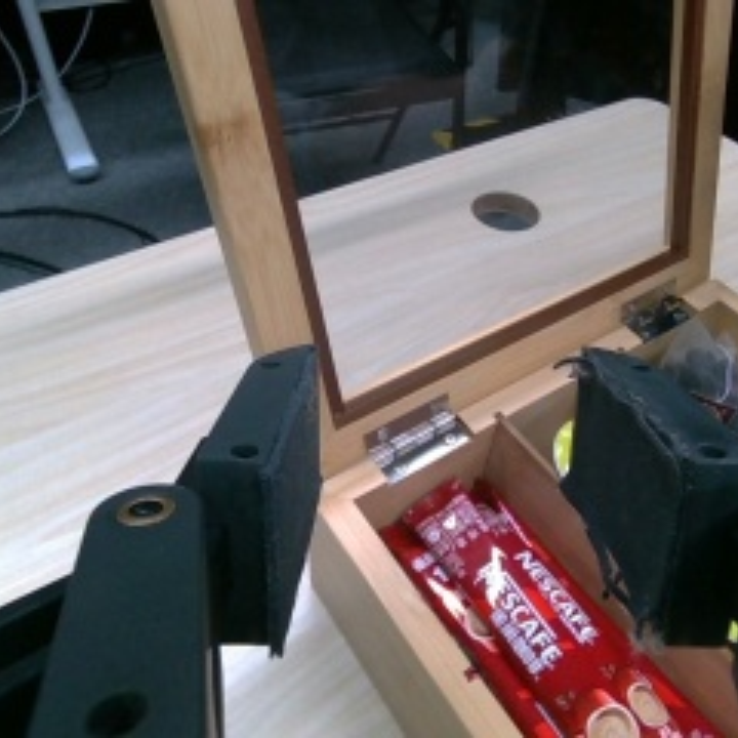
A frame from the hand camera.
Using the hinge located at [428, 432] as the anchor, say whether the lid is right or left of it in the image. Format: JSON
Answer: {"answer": "right"}
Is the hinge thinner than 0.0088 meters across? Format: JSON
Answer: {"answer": false}
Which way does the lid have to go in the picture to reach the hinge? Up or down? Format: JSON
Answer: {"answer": "down"}
